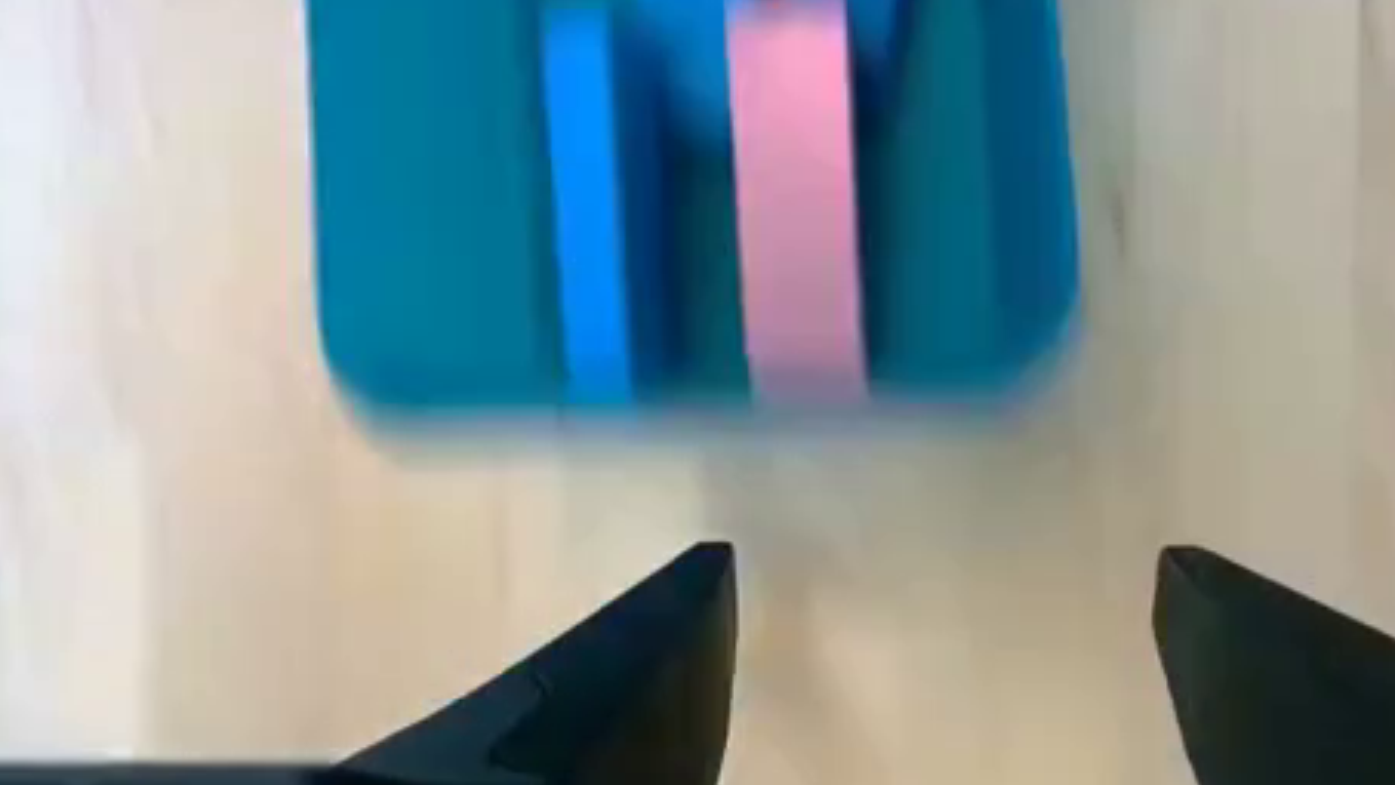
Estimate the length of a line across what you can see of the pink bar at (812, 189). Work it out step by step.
Real span ≈ 2.2 cm
Opposite edges: (737, 193), (854, 187)
Apparent span = sqrt((854 - 737)^2 + (193 - 187)^2) = 117 px
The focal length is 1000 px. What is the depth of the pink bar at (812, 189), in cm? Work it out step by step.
Distance from the camera = focal length * real span / apparent span = 1000 * 2.2 / 117 = 18.8 cm
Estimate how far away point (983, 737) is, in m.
0.22
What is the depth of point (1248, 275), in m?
0.21
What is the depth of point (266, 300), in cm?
24.1
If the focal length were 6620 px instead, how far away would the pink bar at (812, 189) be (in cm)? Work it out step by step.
Distance from the camera = focal length * real span / apparent span = 6620 * 2.2 / 117 = 124.5 cm
